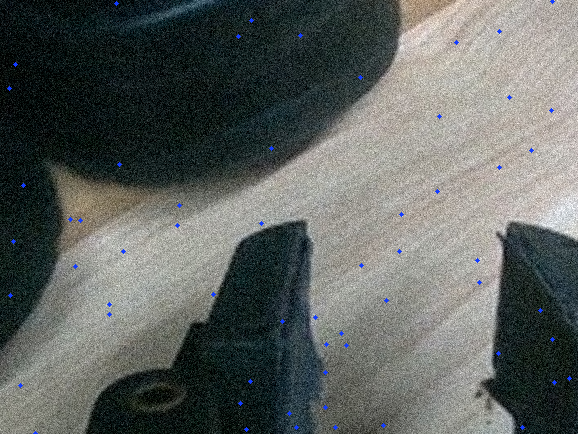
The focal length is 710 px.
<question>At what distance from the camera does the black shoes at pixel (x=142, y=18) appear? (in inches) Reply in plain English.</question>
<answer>Around 4 inches.</answer>
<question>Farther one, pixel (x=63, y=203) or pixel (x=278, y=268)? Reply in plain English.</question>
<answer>Pixel (x=63, y=203) sits farther back.</answer>
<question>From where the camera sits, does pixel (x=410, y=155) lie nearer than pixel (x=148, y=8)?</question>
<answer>No</answer>
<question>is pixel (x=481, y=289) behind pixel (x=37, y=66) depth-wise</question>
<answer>Yes</answer>
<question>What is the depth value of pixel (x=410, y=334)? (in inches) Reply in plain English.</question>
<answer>Roughly 6 inches from the viewpoint.</answer>
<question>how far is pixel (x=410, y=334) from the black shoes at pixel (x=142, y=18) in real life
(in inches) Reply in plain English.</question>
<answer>roughly 3 inches</answer>
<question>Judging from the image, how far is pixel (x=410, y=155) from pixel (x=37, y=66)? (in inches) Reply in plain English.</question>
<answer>Looks like 3 inches.</answer>
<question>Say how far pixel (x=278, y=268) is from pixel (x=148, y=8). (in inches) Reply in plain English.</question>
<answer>The distance is about 2 inches.</answer>
